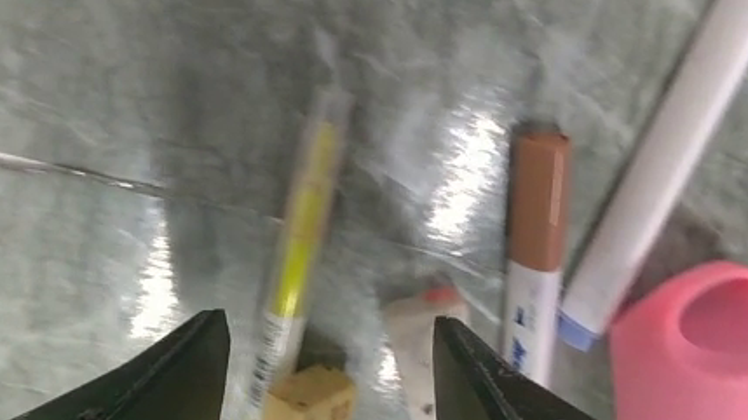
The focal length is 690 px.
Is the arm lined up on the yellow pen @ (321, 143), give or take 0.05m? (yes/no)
Yes.

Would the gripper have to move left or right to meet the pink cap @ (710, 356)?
Right.

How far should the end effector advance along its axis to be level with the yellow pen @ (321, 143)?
1.4in.

